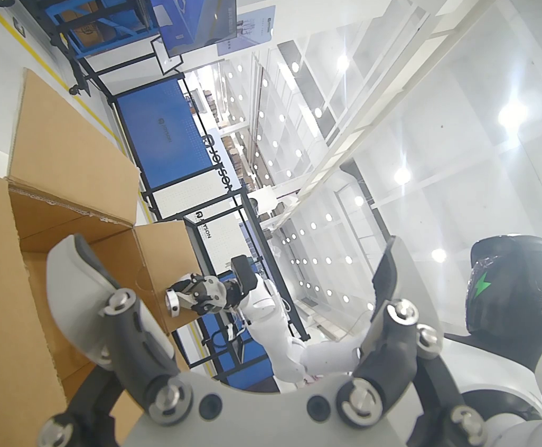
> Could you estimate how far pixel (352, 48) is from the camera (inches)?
It's 174.6 in away.
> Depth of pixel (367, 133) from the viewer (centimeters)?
553.3 cm.
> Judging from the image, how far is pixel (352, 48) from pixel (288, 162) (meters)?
About 2.759 m apart.
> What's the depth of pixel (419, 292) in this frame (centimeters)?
It's roughly 9.1 cm from the lens.
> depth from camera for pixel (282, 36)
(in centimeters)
Looks like 383.2 cm.
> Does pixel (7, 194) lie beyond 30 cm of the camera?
No
